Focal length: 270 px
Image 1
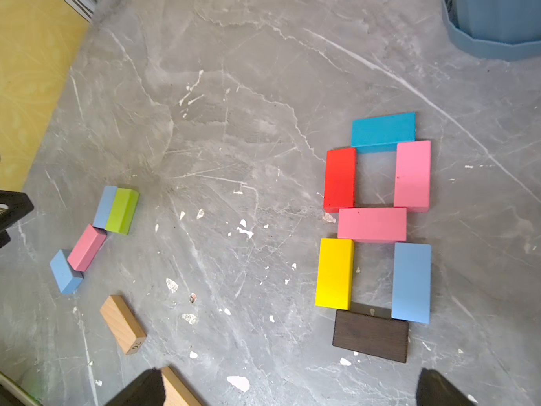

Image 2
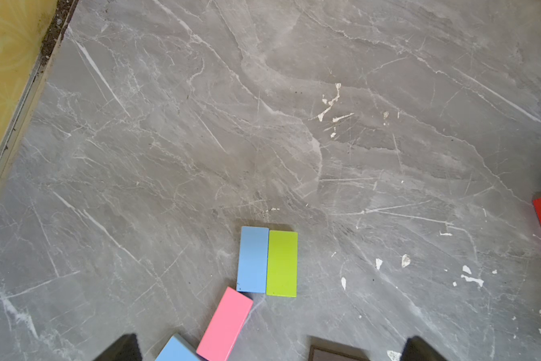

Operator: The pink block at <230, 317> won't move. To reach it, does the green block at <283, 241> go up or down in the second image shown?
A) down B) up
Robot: A)
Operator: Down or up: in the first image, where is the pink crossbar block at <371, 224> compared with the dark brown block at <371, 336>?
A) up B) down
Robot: A)
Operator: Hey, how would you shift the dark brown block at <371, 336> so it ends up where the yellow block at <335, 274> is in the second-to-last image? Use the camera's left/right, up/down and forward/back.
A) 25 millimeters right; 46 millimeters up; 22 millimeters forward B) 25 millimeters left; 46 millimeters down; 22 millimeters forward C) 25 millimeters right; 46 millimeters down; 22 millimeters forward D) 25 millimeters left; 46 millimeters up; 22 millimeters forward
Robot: D)
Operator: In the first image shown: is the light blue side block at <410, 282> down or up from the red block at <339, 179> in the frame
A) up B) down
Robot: B)
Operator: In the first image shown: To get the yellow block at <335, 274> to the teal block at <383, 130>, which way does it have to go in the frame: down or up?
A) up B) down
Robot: A)
